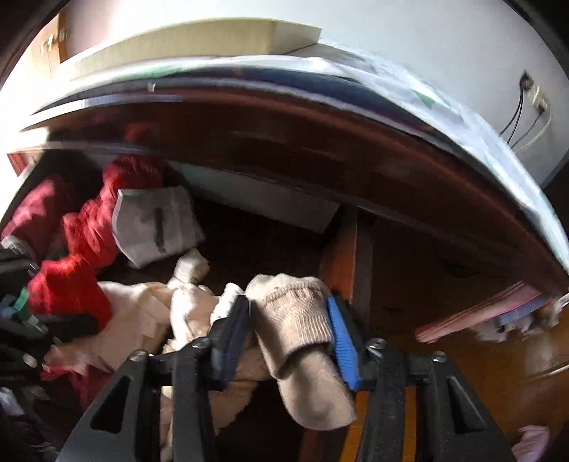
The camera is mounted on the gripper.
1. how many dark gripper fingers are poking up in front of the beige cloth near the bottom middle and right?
two
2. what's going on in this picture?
a dark gripper is reaching toward an open wooden drawer that holds beige, red and grey cloth items that look like socks.
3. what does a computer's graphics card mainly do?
it does the calculations needed to draw images and video on the screen.
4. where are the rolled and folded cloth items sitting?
they're inside an open dark brown wooden drawer.
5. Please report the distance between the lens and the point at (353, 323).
around 89 mm
